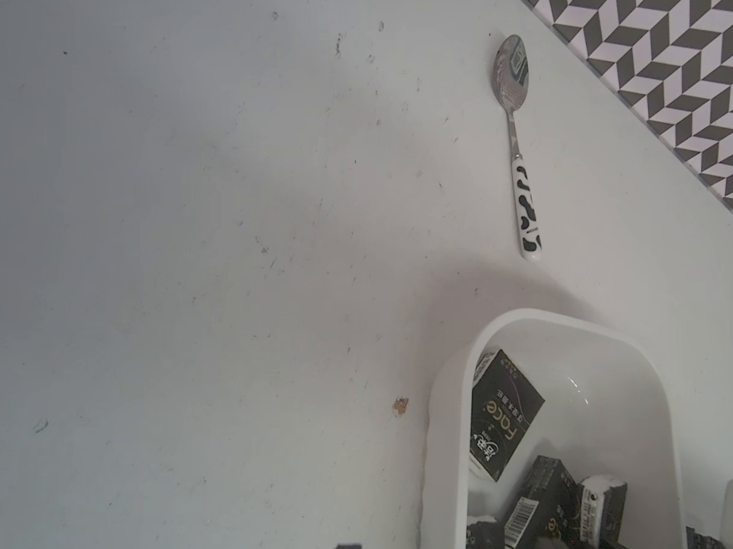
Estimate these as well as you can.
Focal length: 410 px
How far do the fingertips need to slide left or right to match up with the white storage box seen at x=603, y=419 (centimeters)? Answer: right: 14.3
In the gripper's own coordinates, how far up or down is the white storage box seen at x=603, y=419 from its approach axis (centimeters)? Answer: down: 12.2
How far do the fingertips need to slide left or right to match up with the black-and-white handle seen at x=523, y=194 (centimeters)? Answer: right: 9.1
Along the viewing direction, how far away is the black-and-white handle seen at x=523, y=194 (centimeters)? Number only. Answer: 34.3
